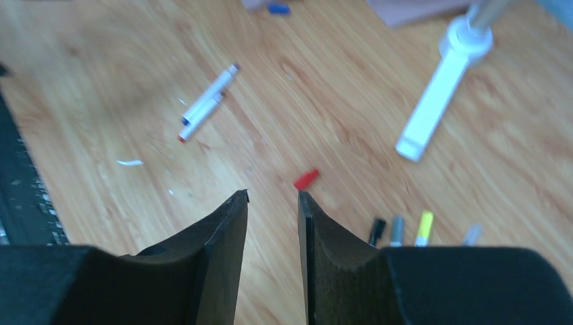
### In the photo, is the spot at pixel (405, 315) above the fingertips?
No.

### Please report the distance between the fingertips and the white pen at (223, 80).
It measures 289 millimeters.

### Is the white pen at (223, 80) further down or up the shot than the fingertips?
In the shot, the white pen at (223, 80) appears further up.

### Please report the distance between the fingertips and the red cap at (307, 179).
It measures 204 millimeters.

